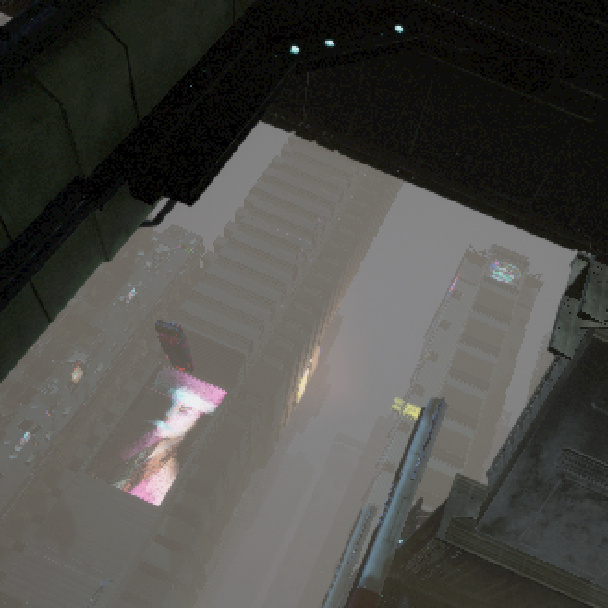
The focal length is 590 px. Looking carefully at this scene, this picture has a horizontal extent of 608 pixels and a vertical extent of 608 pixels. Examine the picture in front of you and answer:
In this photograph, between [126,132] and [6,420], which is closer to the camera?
[126,132]

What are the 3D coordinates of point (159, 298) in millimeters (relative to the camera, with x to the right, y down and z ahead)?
(-17182, -161, 73989)

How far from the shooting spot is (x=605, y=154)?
915 centimetres

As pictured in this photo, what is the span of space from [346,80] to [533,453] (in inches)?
354

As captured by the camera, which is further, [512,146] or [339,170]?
[339,170]

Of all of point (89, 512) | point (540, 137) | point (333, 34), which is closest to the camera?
point (333, 34)

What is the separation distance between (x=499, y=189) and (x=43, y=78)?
7555mm

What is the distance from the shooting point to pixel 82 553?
2112 inches

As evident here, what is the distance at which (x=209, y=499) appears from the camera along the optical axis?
2486 inches

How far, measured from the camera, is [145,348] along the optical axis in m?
79.4

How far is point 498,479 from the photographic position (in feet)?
46.9

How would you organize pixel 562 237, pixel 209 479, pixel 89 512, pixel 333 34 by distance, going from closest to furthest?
pixel 333 34 → pixel 562 237 → pixel 89 512 → pixel 209 479

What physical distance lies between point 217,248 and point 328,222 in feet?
50.0

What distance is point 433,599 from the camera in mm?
19060

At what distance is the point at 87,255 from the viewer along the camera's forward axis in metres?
6.31

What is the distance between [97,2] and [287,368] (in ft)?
225

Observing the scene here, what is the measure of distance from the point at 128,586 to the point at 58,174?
58.9 metres

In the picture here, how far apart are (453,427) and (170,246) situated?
42.4 m

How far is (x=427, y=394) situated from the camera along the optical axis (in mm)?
77035

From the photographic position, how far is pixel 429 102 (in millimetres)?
9885

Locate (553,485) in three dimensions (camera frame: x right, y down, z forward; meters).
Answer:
(6.01, 4.35, 13.31)

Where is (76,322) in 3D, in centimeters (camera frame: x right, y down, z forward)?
(-2614, 266, 7138)

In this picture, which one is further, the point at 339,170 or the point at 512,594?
the point at 339,170
